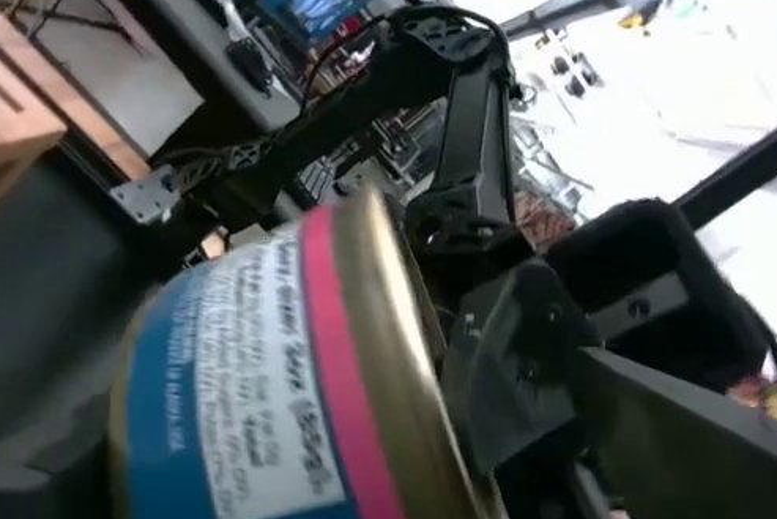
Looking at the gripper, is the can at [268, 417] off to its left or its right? left
